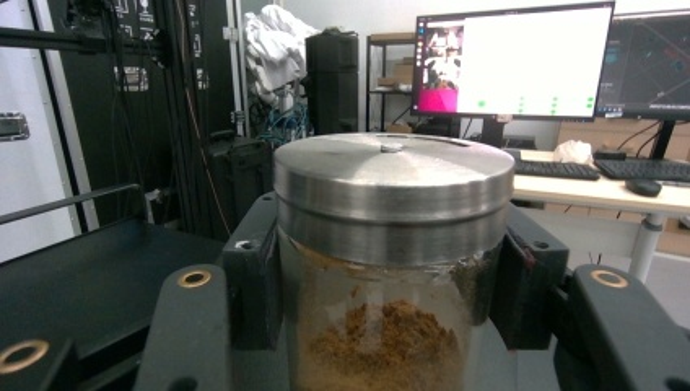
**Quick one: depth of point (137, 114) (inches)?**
Approx. 67.5 inches.

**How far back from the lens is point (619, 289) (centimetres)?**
Approx. 6.4 centimetres.

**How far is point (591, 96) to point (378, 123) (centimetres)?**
Approx. 219.6 centimetres.

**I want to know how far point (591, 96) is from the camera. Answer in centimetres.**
Approx. 111.1 centimetres.

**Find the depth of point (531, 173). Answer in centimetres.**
Approx. 110.6 centimetres.

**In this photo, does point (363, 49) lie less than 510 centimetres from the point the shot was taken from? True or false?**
True.

